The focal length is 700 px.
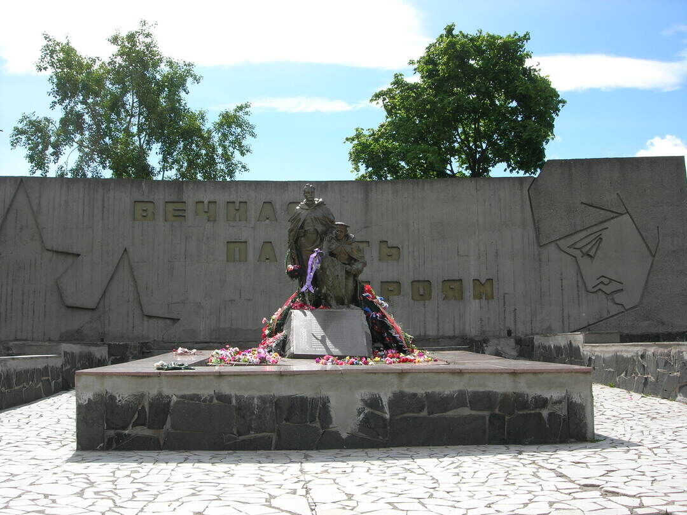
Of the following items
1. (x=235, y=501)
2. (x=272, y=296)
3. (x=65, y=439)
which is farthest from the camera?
(x=272, y=296)

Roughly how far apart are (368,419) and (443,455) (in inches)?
27.8

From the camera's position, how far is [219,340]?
15.0m

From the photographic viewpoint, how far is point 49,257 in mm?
15258

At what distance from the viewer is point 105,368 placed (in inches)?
247

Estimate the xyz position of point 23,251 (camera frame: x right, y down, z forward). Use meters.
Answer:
(-6.97, -0.14, 15.23)

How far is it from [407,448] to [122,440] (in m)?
2.29

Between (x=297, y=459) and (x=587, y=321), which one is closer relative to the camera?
(x=297, y=459)

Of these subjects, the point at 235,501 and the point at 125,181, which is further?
the point at 125,181

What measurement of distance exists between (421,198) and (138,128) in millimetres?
13207

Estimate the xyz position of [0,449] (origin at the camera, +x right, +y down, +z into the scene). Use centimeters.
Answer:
(-284, 158, 578)

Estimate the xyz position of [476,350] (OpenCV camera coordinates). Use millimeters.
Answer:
(2799, 1951, 14664)

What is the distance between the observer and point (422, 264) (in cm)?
1558

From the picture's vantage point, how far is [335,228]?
873 cm

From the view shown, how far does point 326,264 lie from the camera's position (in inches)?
333

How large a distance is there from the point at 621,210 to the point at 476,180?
335 cm

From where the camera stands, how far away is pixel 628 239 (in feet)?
51.6

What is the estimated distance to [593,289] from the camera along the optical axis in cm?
1553

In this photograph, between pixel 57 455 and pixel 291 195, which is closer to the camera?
pixel 57 455

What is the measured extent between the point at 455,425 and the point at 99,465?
109 inches

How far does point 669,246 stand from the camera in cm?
1570

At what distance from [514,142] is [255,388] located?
18.3 meters

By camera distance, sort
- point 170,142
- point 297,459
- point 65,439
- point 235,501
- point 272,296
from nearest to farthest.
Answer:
1. point 235,501
2. point 297,459
3. point 65,439
4. point 272,296
5. point 170,142
